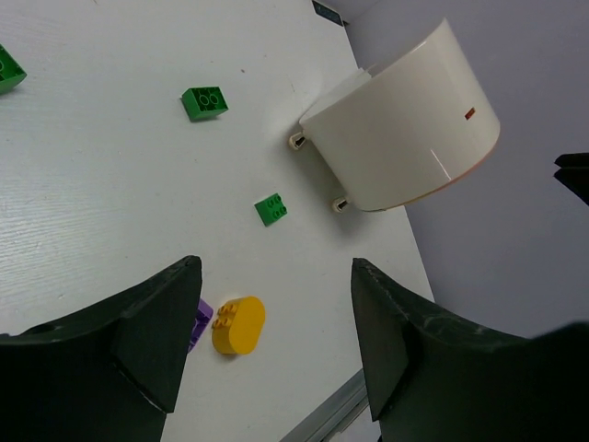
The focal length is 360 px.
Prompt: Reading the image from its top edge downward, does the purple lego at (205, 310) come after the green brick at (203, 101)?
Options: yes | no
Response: yes

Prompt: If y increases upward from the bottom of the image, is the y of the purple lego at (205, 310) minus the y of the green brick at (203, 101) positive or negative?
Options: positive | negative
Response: negative

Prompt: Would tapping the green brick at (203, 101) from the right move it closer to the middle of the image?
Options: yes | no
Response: no

